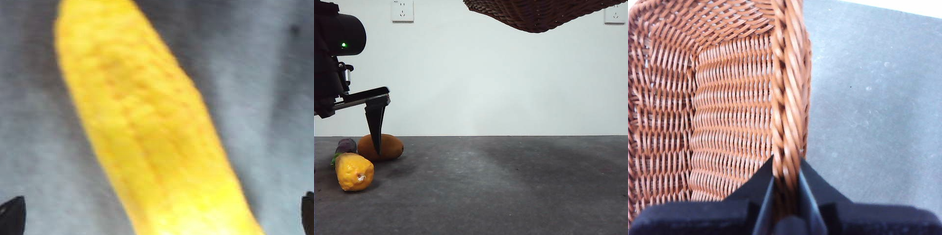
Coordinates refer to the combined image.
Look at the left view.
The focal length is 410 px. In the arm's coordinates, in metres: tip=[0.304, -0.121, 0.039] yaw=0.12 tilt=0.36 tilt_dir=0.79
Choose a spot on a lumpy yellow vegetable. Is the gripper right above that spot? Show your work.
Lumpy yellow vegetable: pixel (168, 206)
Spot straight below the gripper: (164, 207)
Error right in the picture ≈ -0.002 m
Error up in the picture ≈ 0.004 m
Picture right, in the arm's axes = (cos(yaw), sin(yaw)) = (cos(0.12), sin(0.12)) = (0.993, 0.120)
Picture up, in the arm's axes = (-sin(yaw), cos(yaw)) = (-0.120, 0.993)
Move = error right * picture right + error up * picture up = -0.002 * (0.993, 0.120) + 0.004 * (-0.120, 0.993) = (-0.002, 0.004) m
Target = tip + move = (0.304, -0.121) + (-0.002, 0.004) = (0.302, -0.117) m
Distance to move = sqrt((-0.002)^2 + 0.004^2) = 0.004 m
Lined up (within 0.02 m)? 0.004 < 0.02, so yes
